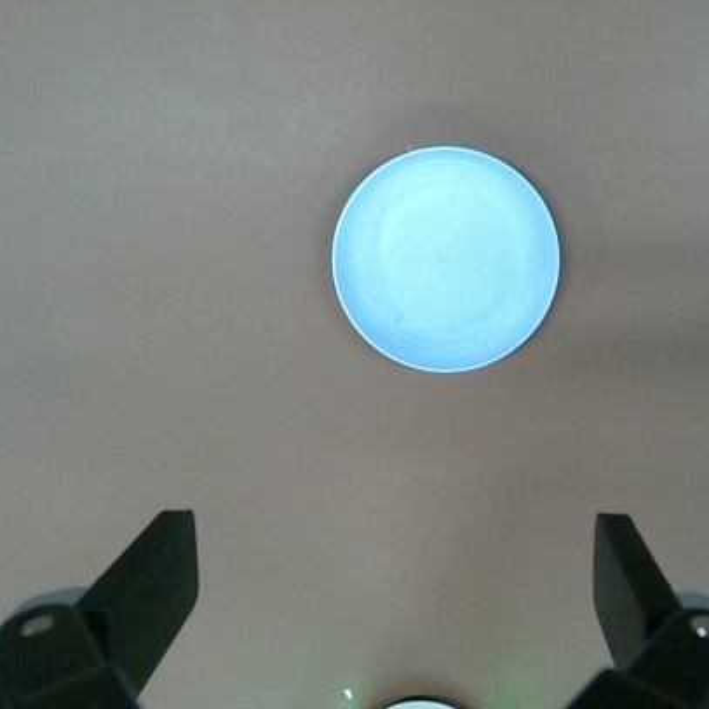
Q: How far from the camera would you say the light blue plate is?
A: That's 0.607 m.
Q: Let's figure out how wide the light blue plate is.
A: It measures about 0.197 m.
